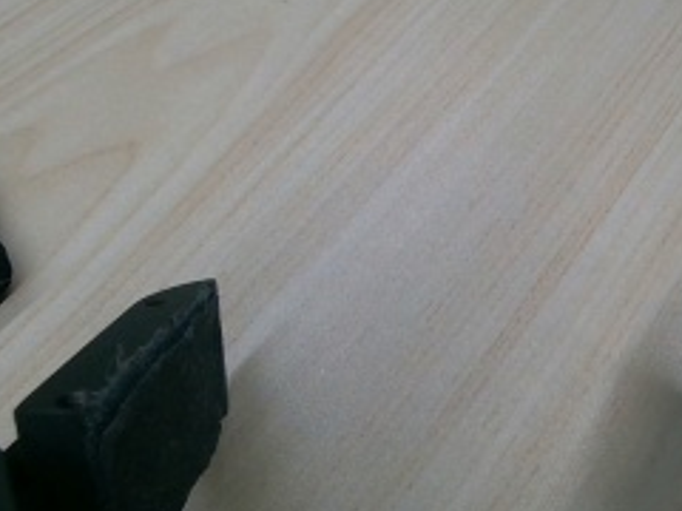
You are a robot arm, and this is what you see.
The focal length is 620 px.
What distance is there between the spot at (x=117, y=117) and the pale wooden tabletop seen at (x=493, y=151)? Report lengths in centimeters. 8.2 centimeters
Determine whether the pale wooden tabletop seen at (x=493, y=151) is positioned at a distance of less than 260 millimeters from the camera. Yep
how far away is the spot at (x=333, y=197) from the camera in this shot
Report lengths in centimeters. 12.6 centimeters
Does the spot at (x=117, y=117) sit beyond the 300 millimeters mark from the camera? Nope
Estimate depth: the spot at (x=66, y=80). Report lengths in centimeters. 14.9 centimeters
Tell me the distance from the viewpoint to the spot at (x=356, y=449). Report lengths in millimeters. 101 millimeters
